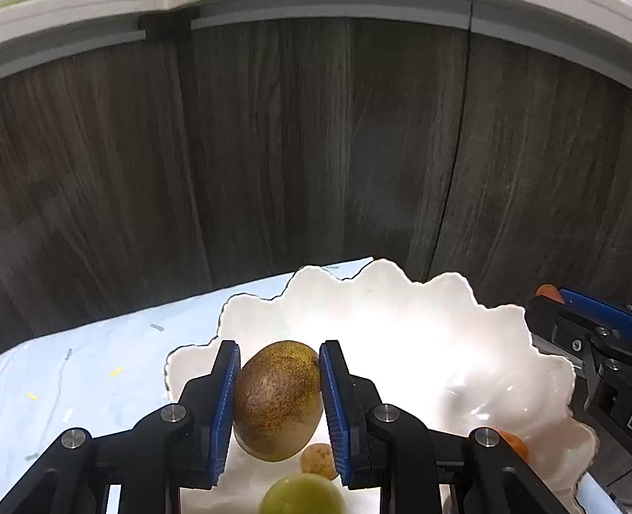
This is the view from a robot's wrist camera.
Depth estimate for the spot at (279, 193), please.

roughly 442 mm

Quick one: depth of the spot at (157, 454)?

roughly 58 mm

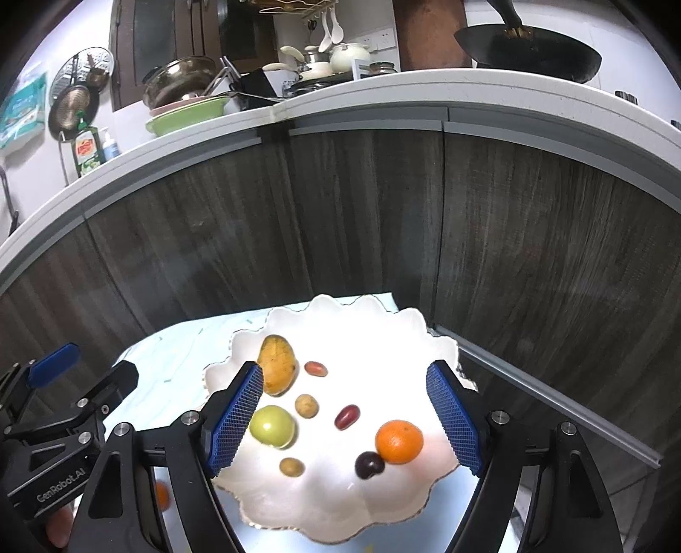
Depth estimate for the spot at (269, 423), please.

roughly 221 mm

Quick one: depth of the spot at (147, 218)?

roughly 390 mm

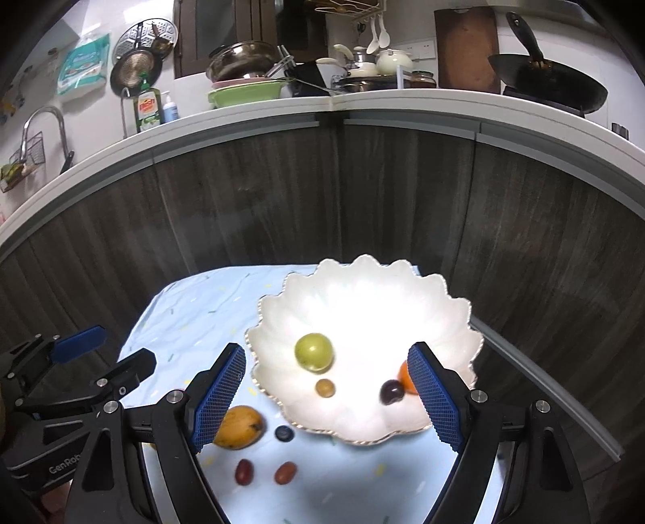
Depth estimate for the spot at (345, 430), please.

roughly 206 mm

Quick one: depth of the spot at (227, 367)?

roughly 92 mm

